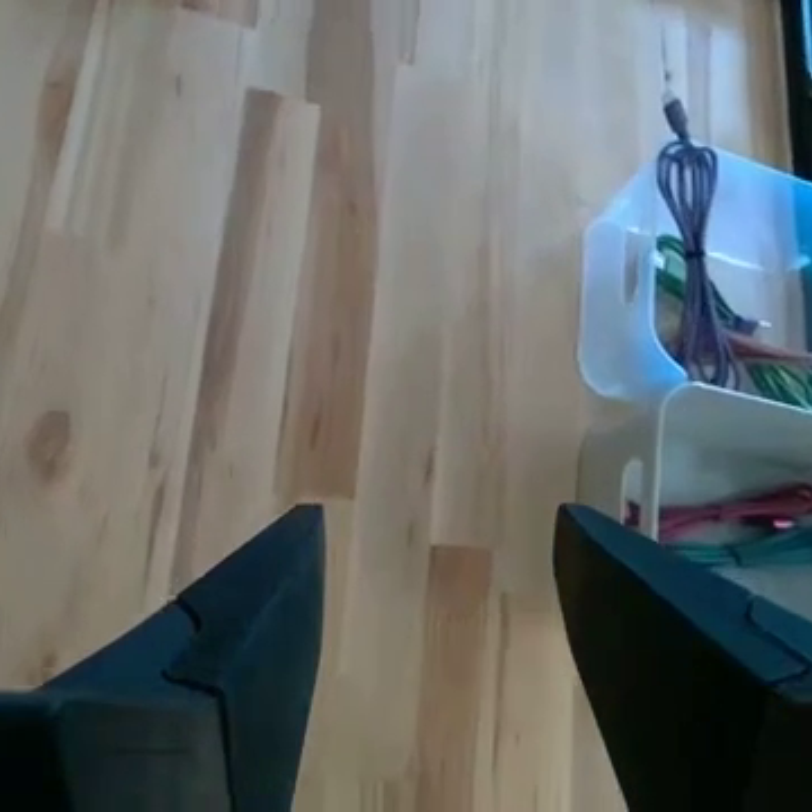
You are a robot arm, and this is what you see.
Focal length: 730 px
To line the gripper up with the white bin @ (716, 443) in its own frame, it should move 19 cm right and 12 cm down.
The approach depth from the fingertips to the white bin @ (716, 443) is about 31 cm.
